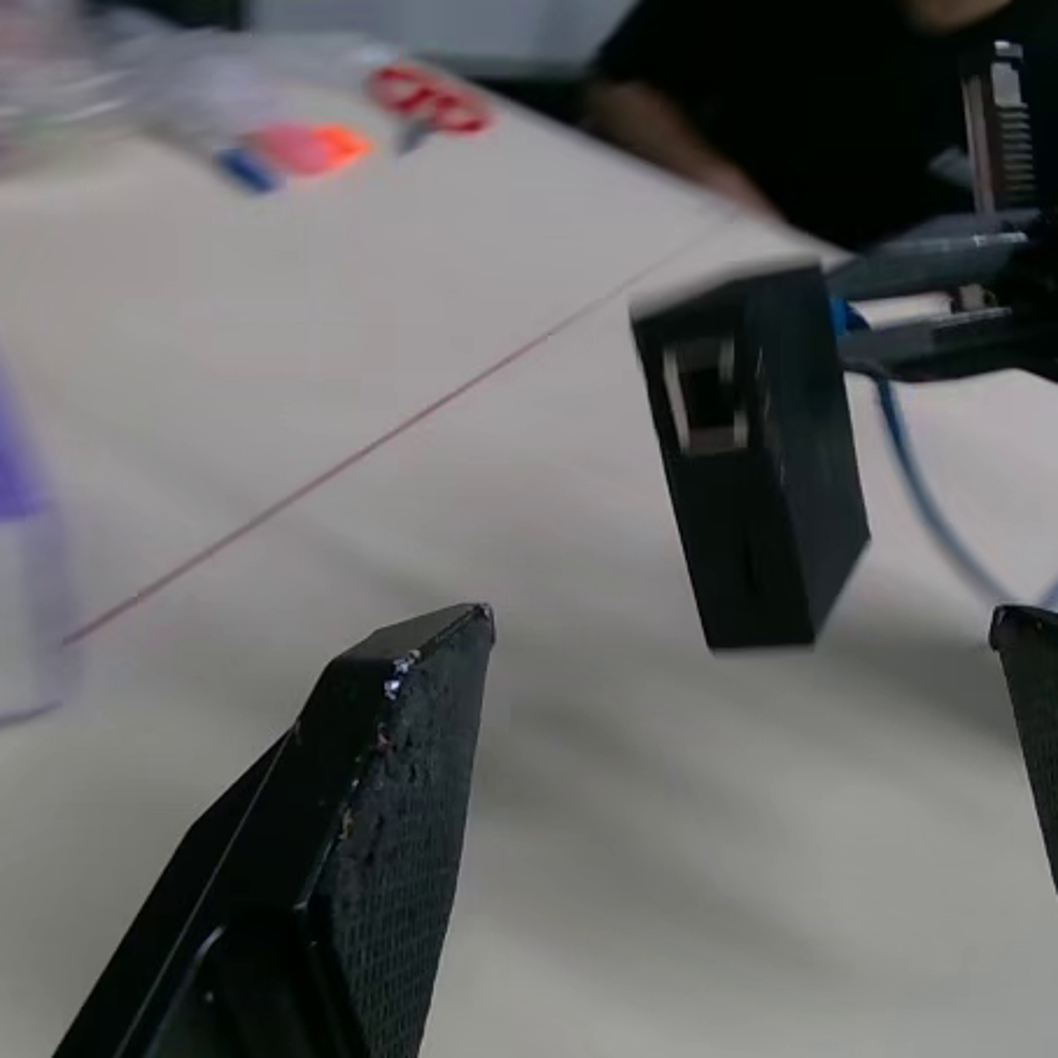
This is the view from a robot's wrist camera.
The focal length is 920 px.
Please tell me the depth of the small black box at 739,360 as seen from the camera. About 13.5 centimeters from the camera.
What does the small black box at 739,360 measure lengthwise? It's about 5.7 centimeters long.
